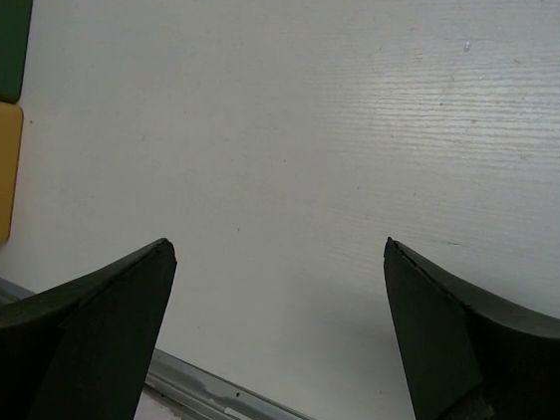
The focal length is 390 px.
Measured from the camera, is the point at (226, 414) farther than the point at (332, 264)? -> yes
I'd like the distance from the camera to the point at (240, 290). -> 33.7 centimetres
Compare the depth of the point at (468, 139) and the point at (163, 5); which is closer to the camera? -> the point at (468, 139)
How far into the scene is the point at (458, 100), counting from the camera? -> 24.9 centimetres
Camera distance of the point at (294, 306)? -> 31.2 centimetres
